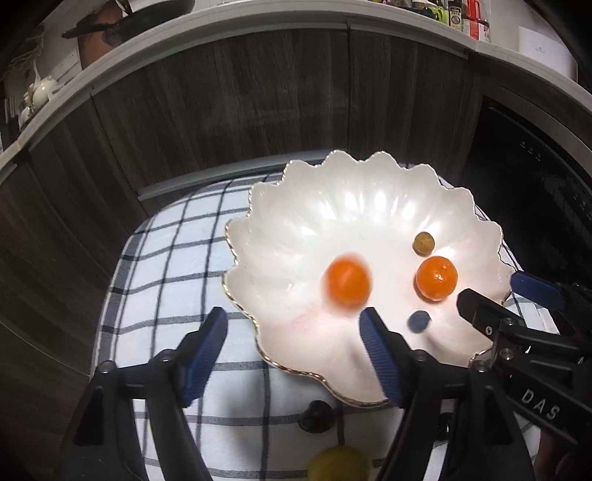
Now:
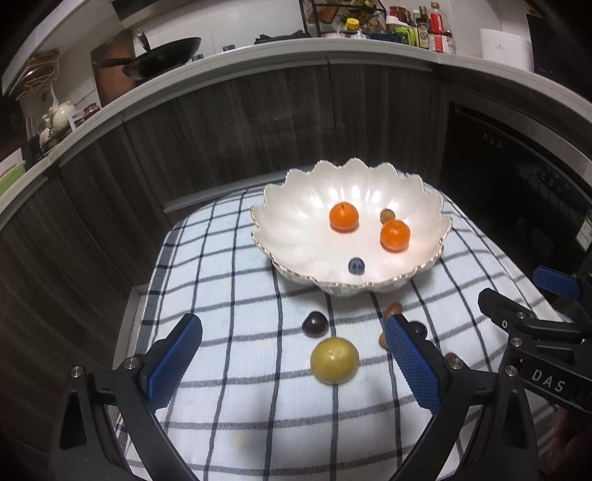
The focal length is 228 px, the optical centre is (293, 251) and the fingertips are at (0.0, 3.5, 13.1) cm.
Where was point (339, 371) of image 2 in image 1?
out of view
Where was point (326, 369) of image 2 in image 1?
out of view
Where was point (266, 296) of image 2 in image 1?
[247, 363]
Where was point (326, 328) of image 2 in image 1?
[332, 424]
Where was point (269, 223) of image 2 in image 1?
[256, 245]
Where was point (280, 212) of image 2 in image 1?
[273, 226]
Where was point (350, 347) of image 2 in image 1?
[360, 461]
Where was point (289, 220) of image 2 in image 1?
[286, 239]
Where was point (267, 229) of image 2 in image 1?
[251, 257]
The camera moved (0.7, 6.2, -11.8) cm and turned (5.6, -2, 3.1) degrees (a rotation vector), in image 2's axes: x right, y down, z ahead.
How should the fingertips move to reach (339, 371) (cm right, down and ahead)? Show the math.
In image 1: out of view, so can't triangulate
Depth ≈ 18.3 cm
Right of the camera ≈ 4.1 cm
Down from the camera ≈ 10.8 cm
From the fingertips = (right, down, depth) - fingertips = (4.1, 10.8, 18.3) - (0.0, 3.5, 13.1) = (4.1, 7.3, 5.2) cm
Between the fingers? no
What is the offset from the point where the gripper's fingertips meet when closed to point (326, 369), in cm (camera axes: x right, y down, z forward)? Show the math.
In image 1: out of view, so can't triangulate
Depth ≈ 18.5 cm
Right of the camera ≈ 3.0 cm
Down from the camera ≈ 10.6 cm
From the fingertips = (right, down, depth) - fingertips = (3.0, 10.6, 18.5) - (0.0, 3.5, 13.1) = (3.0, 7.1, 5.4) cm
Between the fingers? no
